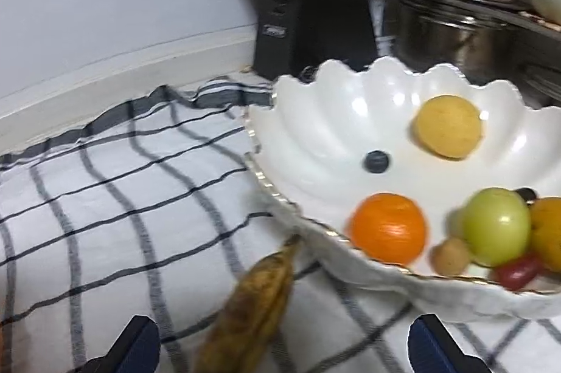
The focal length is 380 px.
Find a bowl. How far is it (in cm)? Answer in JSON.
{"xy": [339, 103], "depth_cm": 31.9}
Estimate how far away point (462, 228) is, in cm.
21.1
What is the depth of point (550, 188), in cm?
25.8
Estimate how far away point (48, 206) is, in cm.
27.9
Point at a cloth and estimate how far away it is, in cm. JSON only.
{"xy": [96, 212], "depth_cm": 27.1}
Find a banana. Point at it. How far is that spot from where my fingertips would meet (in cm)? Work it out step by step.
Where the fingertips would meet: pixel (286, 320), depth ~ 12.9 cm
Banana: pixel (248, 334), depth ~ 16.8 cm
Ahead = object depth - fingertip depth = 16.8 - 12.9 = 3.9 cm
Right of the fingertips ~ -1.7 cm
Down from the fingertips ~ 1.8 cm
Straight-line distance = sqrt(ahead**2 + right**2 + down**2) = sqrt(3.9**2 + (-1.7)**2 + 1.8**2) = 4.6 cm
